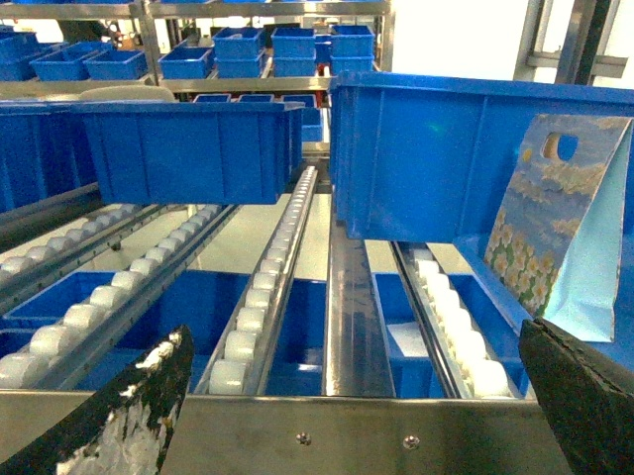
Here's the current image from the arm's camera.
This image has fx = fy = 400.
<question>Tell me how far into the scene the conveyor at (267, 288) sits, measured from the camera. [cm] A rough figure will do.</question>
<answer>40</answer>
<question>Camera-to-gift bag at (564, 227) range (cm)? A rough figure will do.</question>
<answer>27</answer>
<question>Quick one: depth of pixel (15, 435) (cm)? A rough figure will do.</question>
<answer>20</answer>
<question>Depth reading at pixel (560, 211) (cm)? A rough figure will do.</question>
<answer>28</answer>
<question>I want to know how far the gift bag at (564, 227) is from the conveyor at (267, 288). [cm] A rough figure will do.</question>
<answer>26</answer>
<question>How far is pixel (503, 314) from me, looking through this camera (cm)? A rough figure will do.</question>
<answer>29</answer>
